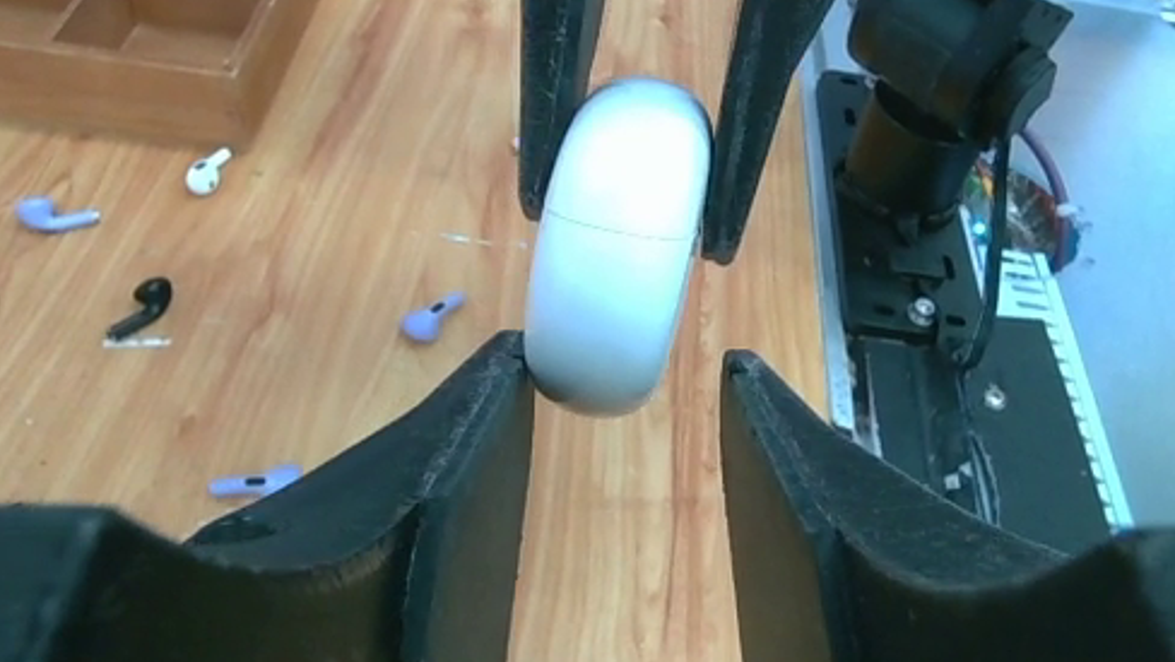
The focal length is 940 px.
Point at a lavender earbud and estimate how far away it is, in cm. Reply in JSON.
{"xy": [422, 323], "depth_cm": 40.2}
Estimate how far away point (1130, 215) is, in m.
0.538
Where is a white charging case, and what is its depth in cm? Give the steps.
Position in the image: (615, 256)
Edge pixels: (578, 409), (654, 81)
Apparent size = √((654 - 578)² + (409 - 81)²) = 337 px
Physical size ≈ 4.4 cm
Depth = focal length × physical size / apparent size = 940 × 4.4 / 337 = 12.3 cm
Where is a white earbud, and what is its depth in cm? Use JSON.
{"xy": [203, 179], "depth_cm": 44.4}
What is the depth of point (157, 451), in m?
0.354
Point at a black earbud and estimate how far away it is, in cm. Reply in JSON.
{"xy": [155, 294], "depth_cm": 39.1}
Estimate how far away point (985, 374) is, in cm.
43.6
